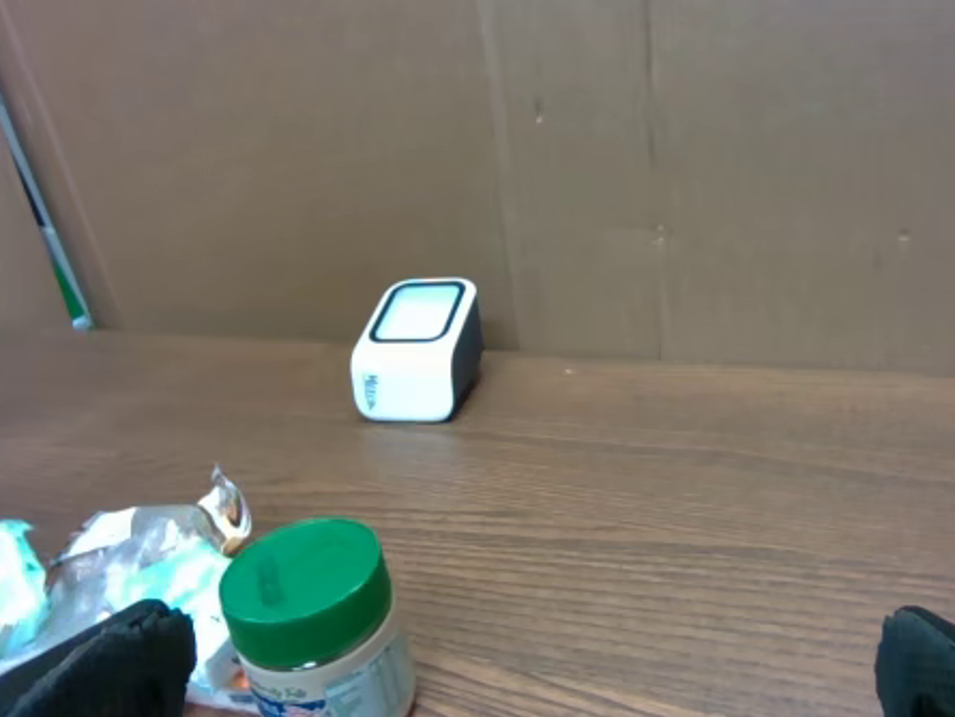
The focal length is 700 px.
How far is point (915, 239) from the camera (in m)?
0.528
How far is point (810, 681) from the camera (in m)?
0.308
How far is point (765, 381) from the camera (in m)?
0.585
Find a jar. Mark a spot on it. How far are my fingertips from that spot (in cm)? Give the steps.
Where the fingertips would meet: pixel (546, 639), depth ~ 9.5 cm
Jar: pixel (307, 600), depth ~ 26.6 cm
Ahead = object depth - fingertip depth = 26.6 - 9.5 = 17.1 cm
Right of the fingertips ~ -9.2 cm
Down from the fingertips ~ 4.8 cm
Distance = sqrt(ahead**2 + right**2 + down**2) = sqrt(17.1**2 + (-9.2)**2 + 4.8**2) = 20.0 cm
